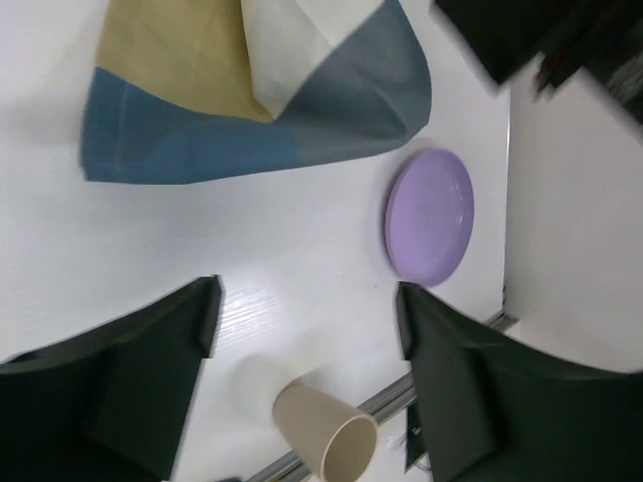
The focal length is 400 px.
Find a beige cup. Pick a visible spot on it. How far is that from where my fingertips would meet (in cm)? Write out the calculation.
Where the fingertips would meet: pixel (305, 288), depth ≈ 14.9 cm
Beige cup: pixel (340, 446), depth ≈ 42.8 cm
Ahead = object depth − fingertip depth = 42.8 − 14.9 = 27.9 cm
Right of the fingertips ≈ 2.6 cm
Down from the fingertips ≈ 20.3 cm
Total distance = √(ahead² + right² + down²) = √(27.9² + 2.6² + 20.3²) = 34.6 cm
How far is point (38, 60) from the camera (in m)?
0.268
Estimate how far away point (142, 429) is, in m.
0.094
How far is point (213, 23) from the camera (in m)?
0.339
